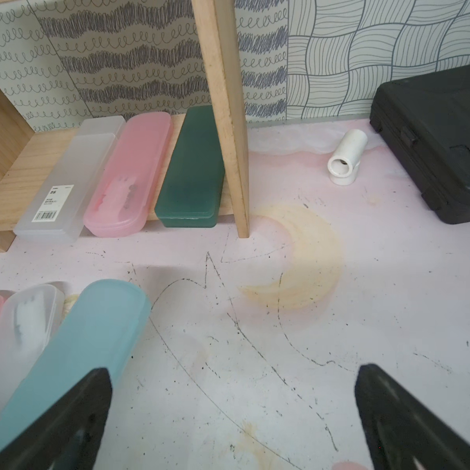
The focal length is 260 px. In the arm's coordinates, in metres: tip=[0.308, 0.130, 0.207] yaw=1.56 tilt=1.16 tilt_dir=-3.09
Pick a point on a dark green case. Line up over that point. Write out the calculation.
Dark green case: pixel (188, 203)
Going straight down, the gripper lands at: (261, 431)
Gap right in the image ≈ -0.063 m
Gap up in the image ≈ 0.190 m
Image right, in the arm's axes = (cos(yaw), sin(yaw)) = (cos(1.56), sin(1.56)) = (0.011, 1.000)
Image up, in the arm's axes = (-sin(yaw), cos(yaw)) = (-1.000, 0.011)
Move = gap right × image right + gap up × image up = -0.063 × (0.011, 1.000) + 0.190 × (-1.000, 0.011) = (-0.191, -0.061) m
Goal = tip + move = (0.308, 0.130) + (-0.191, -0.061) = (0.117, 0.069) m
Distance to move = √((-0.191)² + (-0.061)²) = 0.201 m
Lined up to begin with (within 0.02 m)? 0.201 ≥ 0.02, so no
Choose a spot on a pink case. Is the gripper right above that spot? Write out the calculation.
Pink case: pixel (115, 216)
Going straight down, the gripper lands at: (261, 431)
Gap right in the image ≈ -0.153 m
Gap up in the image ≈ 0.187 m
Image right, in the arm's axes = (cos(yaw), sin(yaw)) = (cos(1.56), sin(1.56)) = (0.011, 1.000)
Image up, in the arm's axes = (-sin(yaw), cos(yaw)) = (-1.000, 0.011)
Move = gap right × image right + gap up × image up = -0.153 × (0.011, 1.000) + 0.187 × (-1.000, 0.011) = (-0.189, -0.151) m
Goal = tip + move = (0.308, 0.130) + (-0.189, -0.151) = (0.119, -0.021) m
Distance to move = √((-0.189)² + (-0.151)²) = 0.242 m
Lined up (within 0.02 m)? 0.242 ≥ 0.02, so no
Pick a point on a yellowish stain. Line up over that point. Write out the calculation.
Yellowish stain: pixel (311, 276)
Going straight down, the gripper lands at: (261, 431)
Gap right in the image ≈ 0.071 m
Gap up in the image ≈ 0.144 m
Image right, in the arm's axes = (cos(yaw), sin(yaw)) = (cos(1.56), sin(1.56)) = (0.011, 1.000)
Image up, in the arm's axes = (-sin(yaw), cos(yaw)) = (-1.000, 0.011)
Move = gap right × image right + gap up × image up = 0.071 × (0.011, 1.000) + 0.144 × (-1.000, 0.011) = (-0.143, 0.073) m
Goal = tip + move = (0.308, 0.130) + (-0.143, 0.073) = (0.165, 0.203) m
Distance to move = √((-0.143)² + 0.073²) = 0.161 m
Lined up to begin with (within 0.02 m)? 0.161 ≥ 0.02, so no
